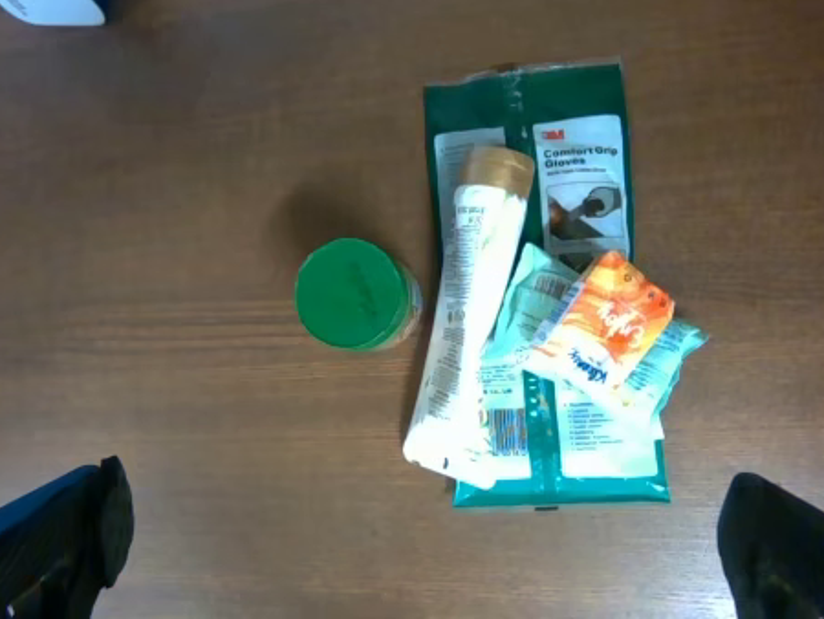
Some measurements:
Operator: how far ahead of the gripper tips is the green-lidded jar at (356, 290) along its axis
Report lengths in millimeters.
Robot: Approx. 247 millimeters.
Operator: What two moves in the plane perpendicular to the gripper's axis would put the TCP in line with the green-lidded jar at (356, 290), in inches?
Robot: The gripper should go 1.3 inches left and 3.0 inches down.
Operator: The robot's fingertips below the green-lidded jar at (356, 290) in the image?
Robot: Yes.
